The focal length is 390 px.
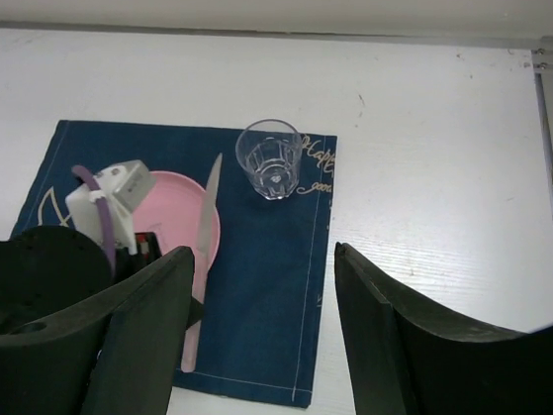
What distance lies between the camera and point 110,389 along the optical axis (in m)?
0.08

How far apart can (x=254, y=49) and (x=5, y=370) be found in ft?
2.26

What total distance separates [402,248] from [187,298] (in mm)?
418

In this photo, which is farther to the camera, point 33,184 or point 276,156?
point 33,184

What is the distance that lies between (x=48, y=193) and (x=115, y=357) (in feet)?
1.99

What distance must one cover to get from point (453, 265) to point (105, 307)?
0.49 metres

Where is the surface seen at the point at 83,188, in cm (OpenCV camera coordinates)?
(-14.2, -1.4, 28.6)

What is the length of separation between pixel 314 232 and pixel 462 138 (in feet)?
0.85

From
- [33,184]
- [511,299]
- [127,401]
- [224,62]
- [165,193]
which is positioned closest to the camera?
[127,401]

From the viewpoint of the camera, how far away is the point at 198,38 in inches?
27.36

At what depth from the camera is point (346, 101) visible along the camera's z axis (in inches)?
23.91

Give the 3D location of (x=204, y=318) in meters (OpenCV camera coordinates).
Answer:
(-0.091, 0.140, 0.497)

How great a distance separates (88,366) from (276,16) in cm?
69.7

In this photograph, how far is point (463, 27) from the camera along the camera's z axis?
632mm

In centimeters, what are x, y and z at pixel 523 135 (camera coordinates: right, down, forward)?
(35.6, -10.4, 55.5)

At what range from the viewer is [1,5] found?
28.99 inches

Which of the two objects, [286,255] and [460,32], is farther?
[460,32]

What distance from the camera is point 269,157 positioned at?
0.55 m

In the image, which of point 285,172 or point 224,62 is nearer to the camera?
point 285,172

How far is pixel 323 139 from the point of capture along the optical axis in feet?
1.90

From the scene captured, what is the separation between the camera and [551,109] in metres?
0.57

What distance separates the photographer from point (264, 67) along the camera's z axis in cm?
65.1

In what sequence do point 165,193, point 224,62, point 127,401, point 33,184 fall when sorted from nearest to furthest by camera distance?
1. point 127,401
2. point 165,193
3. point 33,184
4. point 224,62
